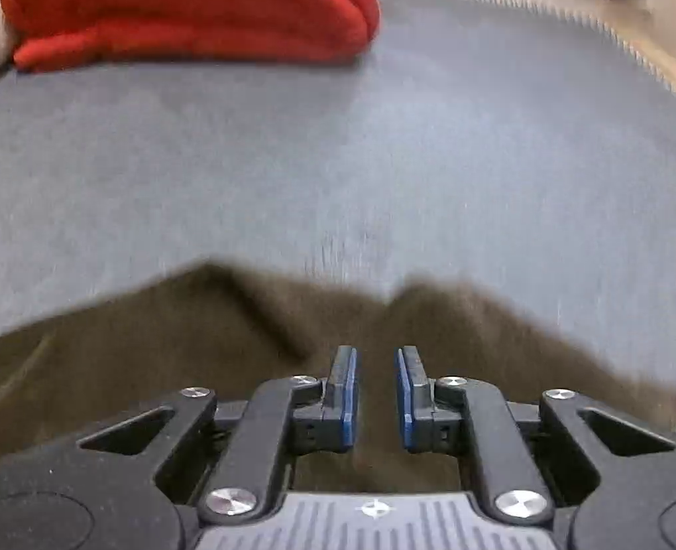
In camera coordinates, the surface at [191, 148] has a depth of 21.2 in.
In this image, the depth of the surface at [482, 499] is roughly 2.5 in.
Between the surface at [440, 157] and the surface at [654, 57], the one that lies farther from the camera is the surface at [654, 57].
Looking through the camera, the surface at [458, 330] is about 12.9 in away.
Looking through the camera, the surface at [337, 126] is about 23.8 in away.
